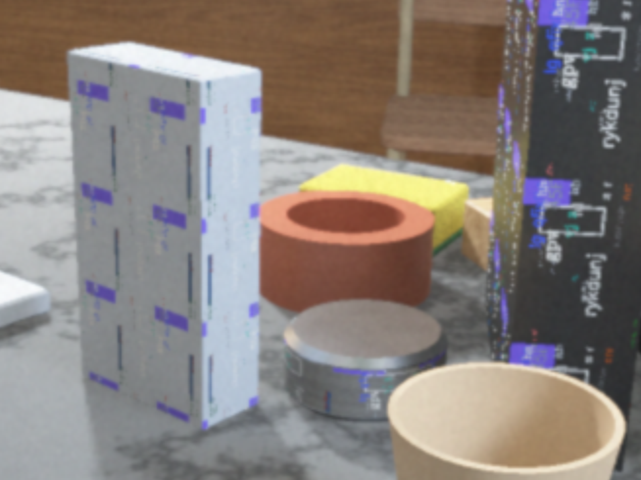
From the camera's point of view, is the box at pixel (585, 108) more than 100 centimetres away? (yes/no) No
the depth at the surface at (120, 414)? 59.0 centimetres
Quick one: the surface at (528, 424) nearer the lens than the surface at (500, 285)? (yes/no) Yes
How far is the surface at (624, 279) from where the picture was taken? 51.0 centimetres
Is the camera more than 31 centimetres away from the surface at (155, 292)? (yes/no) Yes
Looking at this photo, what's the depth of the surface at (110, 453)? 55.3 centimetres
